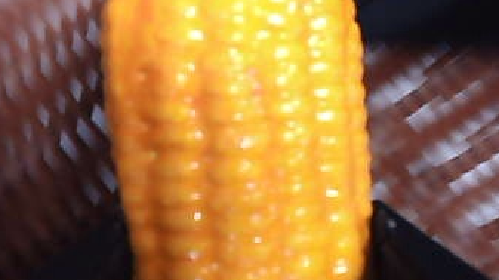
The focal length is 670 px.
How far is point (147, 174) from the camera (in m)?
0.108
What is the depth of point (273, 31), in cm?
10.6
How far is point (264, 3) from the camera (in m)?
0.105
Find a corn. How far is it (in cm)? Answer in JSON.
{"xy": [240, 163], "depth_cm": 10.6}
